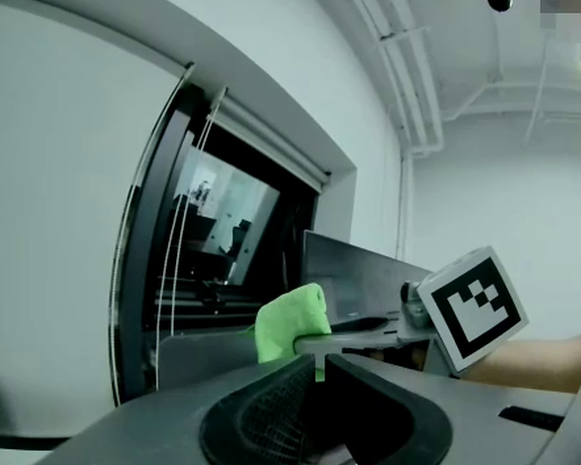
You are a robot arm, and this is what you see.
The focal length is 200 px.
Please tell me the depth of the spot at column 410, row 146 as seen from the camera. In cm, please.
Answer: 194.8 cm
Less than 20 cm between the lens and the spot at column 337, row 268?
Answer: no
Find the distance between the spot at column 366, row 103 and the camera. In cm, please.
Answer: 125.1 cm
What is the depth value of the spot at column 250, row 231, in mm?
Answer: 1341 mm
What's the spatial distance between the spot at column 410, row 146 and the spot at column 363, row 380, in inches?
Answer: 99.3 in
